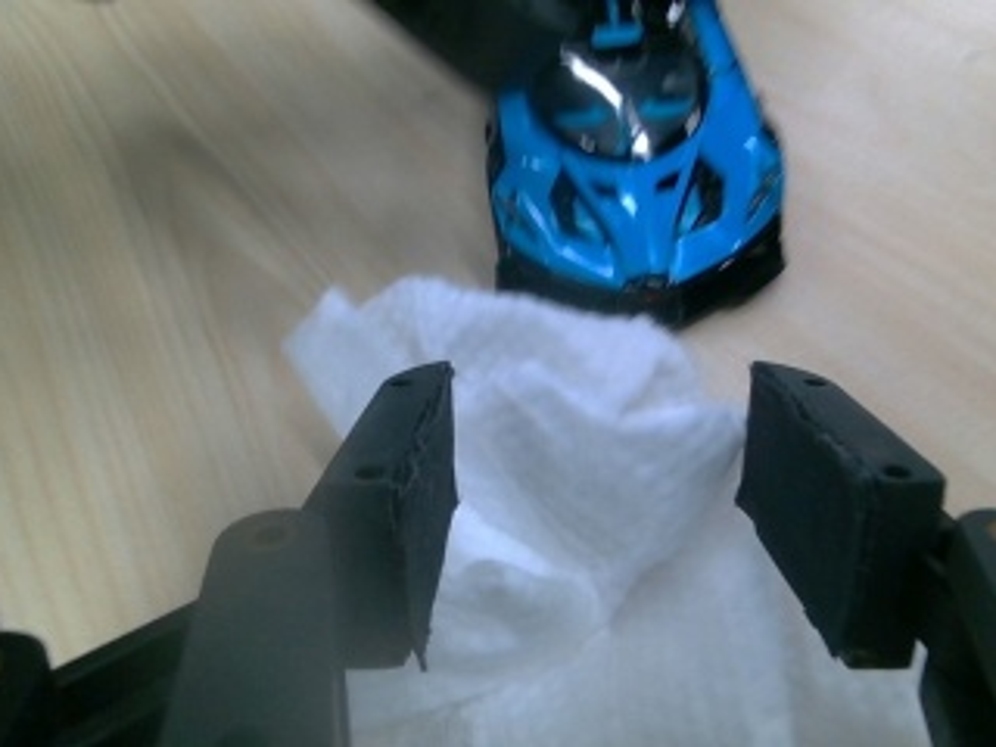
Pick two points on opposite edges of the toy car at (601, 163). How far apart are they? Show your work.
Actual size: about 6.4 cm
Edge pixels: (490, 163), (779, 163)
Size in pixels = 779 - 490 = 289 px
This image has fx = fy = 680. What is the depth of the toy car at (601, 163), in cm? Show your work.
Distance from the camera = focal length * actual size / size in pixels = 680 * 6.4 / 289 = 15.1 cm
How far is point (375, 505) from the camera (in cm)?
6.5
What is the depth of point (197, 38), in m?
0.247
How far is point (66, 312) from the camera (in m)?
0.176
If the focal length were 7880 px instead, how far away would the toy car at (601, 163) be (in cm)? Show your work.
Distance from the camera = focal length * actual size / size in pixels = 7880 * 6.4 / 289 = 174.5 cm
